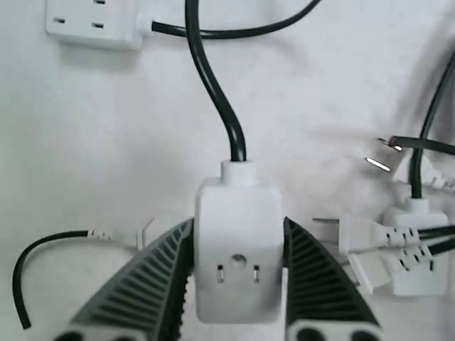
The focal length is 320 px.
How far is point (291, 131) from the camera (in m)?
0.167
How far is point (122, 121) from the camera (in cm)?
17.7
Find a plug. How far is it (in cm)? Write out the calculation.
Location: (104, 24)
Edge pixels: (46, 24), (151, 24)
Size in pixels = 151 - 46 = 105 px
Physical size ≈ 5.1 cm
Depth = focal length * physical size / size in pixels = 320 * 5.1 / 105 = 15.5 cm
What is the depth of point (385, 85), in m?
0.156
